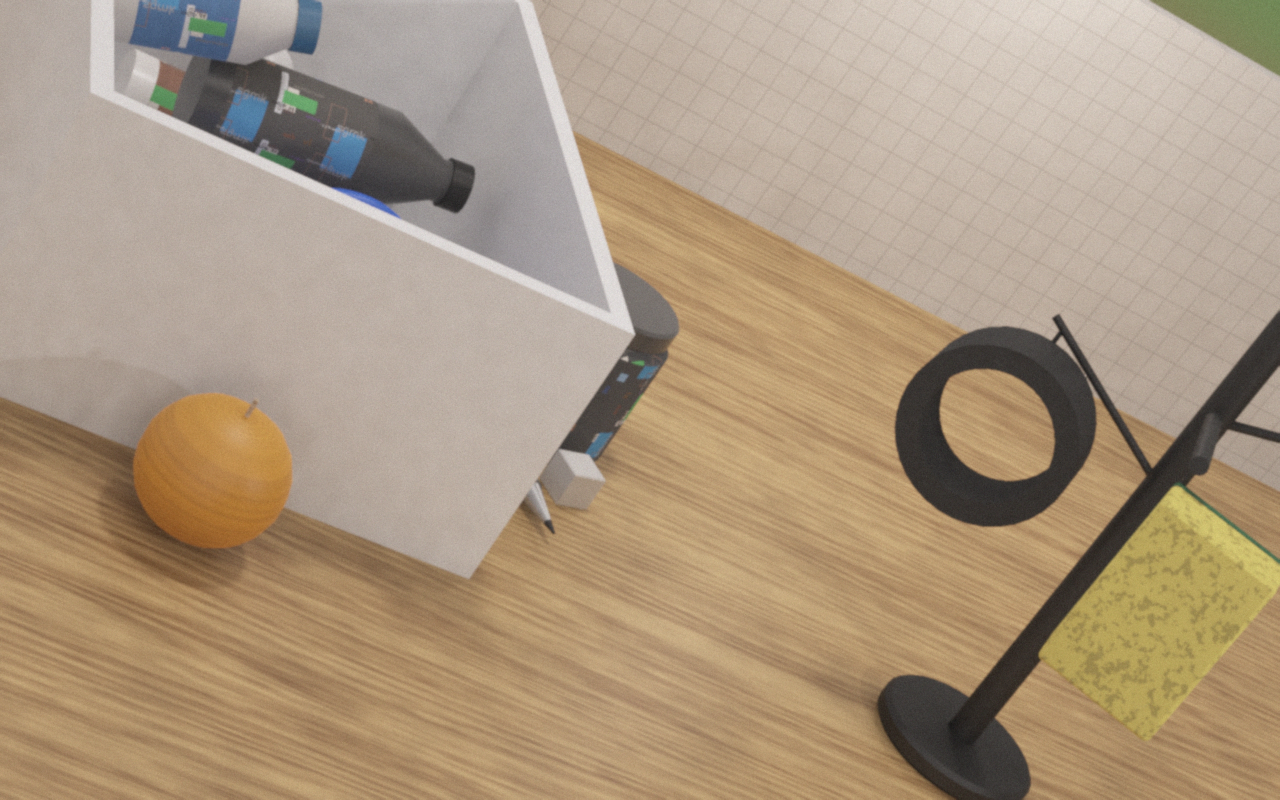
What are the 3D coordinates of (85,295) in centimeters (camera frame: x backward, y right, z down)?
(-128.9, -26.8, -5.1)

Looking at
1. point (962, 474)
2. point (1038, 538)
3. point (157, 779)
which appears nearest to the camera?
point (157, 779)

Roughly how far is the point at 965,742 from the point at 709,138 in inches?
26.17

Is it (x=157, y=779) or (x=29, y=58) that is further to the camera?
(x=29, y=58)

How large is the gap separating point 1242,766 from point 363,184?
2.375 feet

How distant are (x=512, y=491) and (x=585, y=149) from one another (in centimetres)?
68.1

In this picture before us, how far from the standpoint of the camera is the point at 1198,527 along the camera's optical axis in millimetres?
1257

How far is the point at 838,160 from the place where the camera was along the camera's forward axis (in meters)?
2.087

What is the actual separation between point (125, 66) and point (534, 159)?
0.860 feet

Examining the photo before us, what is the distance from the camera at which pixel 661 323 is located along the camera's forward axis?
5.137 feet

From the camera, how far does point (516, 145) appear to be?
1573 millimetres

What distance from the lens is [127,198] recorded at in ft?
4.147

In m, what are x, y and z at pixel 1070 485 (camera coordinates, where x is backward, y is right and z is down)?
(-2.029, 0.328, 0.065)

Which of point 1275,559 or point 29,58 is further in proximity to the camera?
point 29,58

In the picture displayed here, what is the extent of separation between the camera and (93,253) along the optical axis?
127.7 cm

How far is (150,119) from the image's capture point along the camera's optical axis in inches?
48.96

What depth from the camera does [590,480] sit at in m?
1.542
